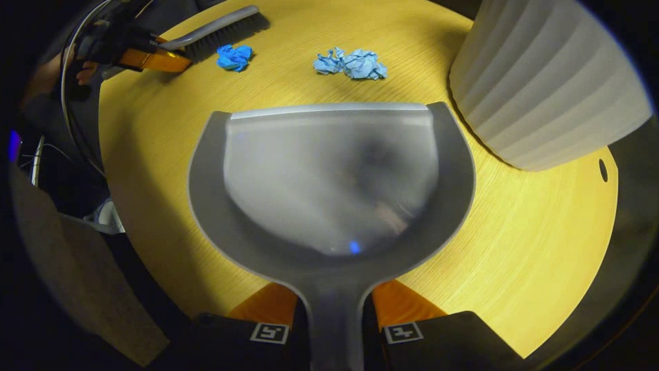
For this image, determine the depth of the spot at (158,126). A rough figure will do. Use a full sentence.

Along the camera's viewing axis, the spot at (158,126) is 21 centimetres out.

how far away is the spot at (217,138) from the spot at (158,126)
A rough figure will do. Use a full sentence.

The vector from the spot at (158,126) to the spot at (217,138) has a length of 14 centimetres.

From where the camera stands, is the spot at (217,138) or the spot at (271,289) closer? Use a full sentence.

Between the spot at (217,138) and the spot at (271,289), the lens is nearest to the spot at (271,289).

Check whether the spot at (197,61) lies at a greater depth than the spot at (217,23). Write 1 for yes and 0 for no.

1

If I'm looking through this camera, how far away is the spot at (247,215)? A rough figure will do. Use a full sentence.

Seen from the camera, the spot at (247,215) lies at a depth of 15 centimetres.

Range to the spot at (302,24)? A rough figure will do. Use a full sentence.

Relative to the camera, the spot at (302,24) sits at a depth of 25 centimetres.

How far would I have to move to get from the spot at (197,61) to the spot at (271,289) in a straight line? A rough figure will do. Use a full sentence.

The spot at (197,61) and the spot at (271,289) are 33 centimetres apart.

